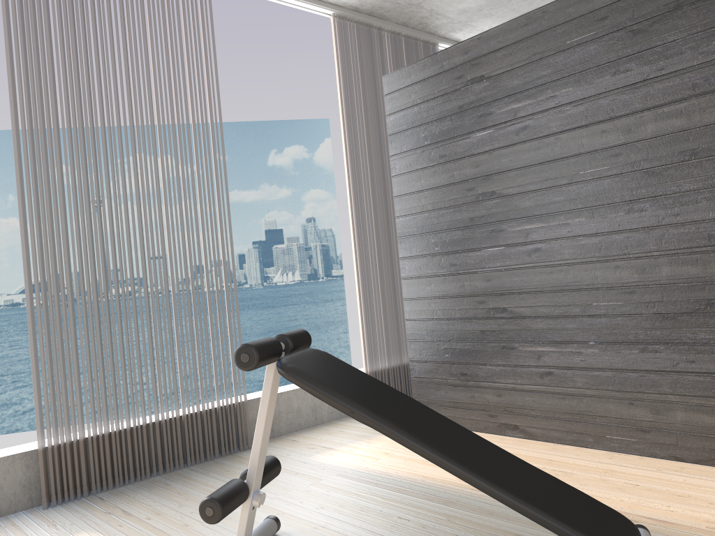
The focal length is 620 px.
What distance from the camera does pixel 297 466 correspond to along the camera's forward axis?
310cm

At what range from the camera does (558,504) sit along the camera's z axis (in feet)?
5.55

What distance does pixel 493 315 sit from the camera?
10.9 feet

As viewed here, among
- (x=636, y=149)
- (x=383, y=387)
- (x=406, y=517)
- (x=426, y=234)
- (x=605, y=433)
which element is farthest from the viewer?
(x=426, y=234)

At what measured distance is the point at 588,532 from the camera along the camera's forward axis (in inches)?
63.1

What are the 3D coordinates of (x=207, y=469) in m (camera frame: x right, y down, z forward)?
(-0.77, 1.04, 3.20)

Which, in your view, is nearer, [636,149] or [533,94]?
[636,149]

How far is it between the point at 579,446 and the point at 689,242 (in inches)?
43.1

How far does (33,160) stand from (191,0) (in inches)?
51.7

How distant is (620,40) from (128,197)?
31.4 metres

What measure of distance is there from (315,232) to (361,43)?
95.0 feet

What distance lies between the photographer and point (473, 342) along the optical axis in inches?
135

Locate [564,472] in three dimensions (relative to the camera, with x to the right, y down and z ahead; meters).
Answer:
(0.89, 0.88, 2.66)

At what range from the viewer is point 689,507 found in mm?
2175

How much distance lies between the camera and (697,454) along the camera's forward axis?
102 inches

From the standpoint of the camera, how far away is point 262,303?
3251cm

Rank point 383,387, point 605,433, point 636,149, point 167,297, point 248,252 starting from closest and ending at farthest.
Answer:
point 383,387
point 636,149
point 605,433
point 167,297
point 248,252

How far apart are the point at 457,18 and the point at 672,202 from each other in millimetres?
2596

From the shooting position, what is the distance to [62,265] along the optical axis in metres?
2.96

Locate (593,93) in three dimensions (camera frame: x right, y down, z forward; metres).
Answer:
(1.08, -0.80, 2.84)

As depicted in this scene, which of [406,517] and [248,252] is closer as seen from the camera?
[406,517]

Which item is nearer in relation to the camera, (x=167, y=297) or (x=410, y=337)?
(x=167, y=297)

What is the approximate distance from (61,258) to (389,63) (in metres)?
2.73
